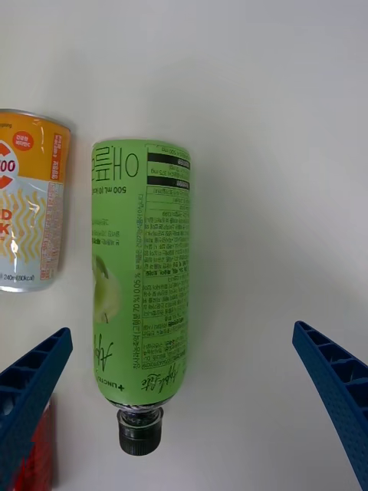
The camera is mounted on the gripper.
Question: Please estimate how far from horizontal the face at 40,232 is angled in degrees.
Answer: 67°

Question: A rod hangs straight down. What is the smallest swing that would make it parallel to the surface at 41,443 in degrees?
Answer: 7°

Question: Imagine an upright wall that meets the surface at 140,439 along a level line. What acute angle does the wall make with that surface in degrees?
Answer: 61°

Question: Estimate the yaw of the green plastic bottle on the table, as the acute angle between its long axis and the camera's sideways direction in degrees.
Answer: 89°

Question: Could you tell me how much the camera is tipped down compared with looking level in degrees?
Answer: 70°

